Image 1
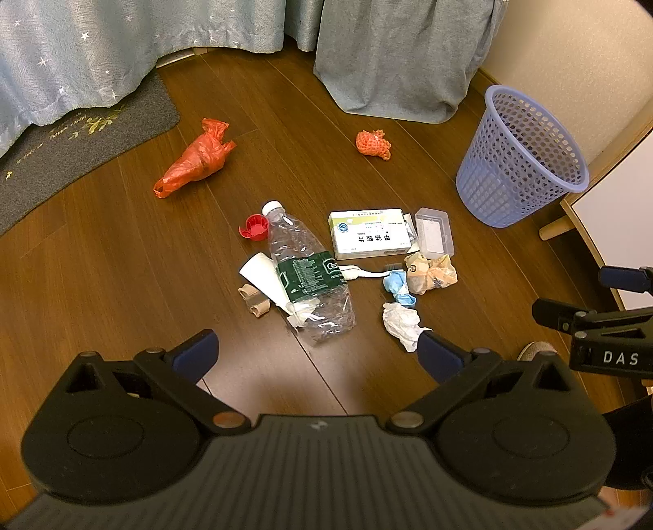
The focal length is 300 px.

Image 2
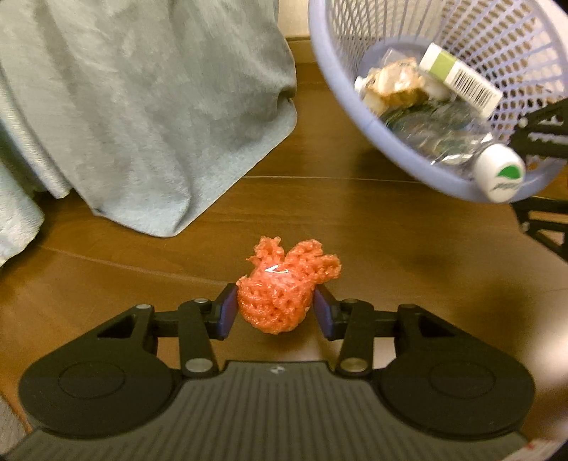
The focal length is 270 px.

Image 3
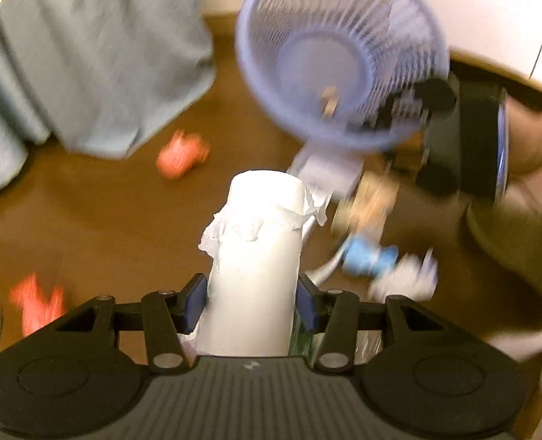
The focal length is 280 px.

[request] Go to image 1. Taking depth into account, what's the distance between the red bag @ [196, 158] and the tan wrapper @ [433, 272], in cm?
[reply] roughly 41.6 cm
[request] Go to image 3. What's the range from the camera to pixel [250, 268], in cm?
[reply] roughly 12.2 cm
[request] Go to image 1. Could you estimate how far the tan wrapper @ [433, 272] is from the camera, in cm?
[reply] roughly 44.0 cm
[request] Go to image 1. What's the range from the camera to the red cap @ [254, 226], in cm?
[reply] roughly 45.3 cm
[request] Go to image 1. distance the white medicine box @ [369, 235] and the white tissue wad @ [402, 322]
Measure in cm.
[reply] roughly 14.5 cm
